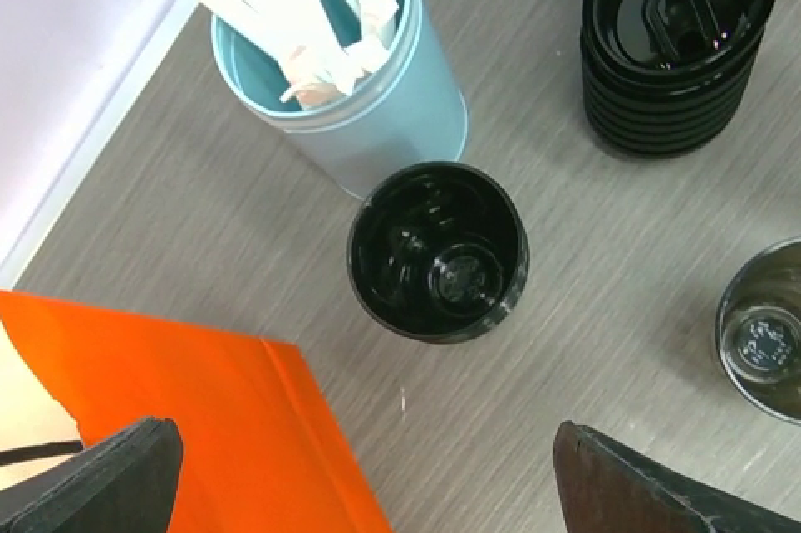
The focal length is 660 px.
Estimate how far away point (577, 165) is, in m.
0.423
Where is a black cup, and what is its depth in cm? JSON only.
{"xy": [672, 17], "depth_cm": 34.1}
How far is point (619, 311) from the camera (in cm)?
41.0
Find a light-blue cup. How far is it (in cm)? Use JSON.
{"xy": [402, 120], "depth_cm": 35.2}
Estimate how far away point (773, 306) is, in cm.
38.1
